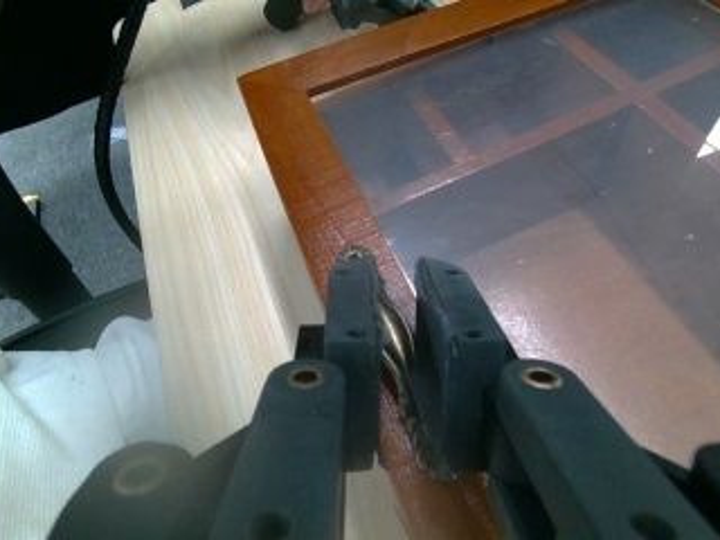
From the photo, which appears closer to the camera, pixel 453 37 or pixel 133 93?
pixel 453 37

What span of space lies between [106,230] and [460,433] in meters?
1.36

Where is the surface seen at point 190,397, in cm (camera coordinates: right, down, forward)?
(-7.2, 5.4, 20.5)

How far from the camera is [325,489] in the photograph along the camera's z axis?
5.2 centimetres

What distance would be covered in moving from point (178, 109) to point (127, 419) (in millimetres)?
198

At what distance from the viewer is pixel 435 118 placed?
204 mm

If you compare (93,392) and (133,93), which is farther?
(133,93)

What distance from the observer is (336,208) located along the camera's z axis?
17.3 centimetres

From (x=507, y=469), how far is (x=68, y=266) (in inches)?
18.44

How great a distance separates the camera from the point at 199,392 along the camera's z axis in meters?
0.20

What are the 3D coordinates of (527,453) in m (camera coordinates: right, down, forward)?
(0.022, 0.024, 0.063)

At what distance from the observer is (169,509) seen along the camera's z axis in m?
0.05

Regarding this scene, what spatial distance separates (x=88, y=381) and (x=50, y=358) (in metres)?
0.05

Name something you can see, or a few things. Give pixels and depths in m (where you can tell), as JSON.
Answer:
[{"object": "glass", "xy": [597, 190]}, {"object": "small metal ring", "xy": [392, 336]}, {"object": "table", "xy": [201, 226], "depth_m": 0.257}]

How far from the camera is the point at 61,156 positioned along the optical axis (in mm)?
1477

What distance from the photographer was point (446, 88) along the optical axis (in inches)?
8.31

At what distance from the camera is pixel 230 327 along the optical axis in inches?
8.65
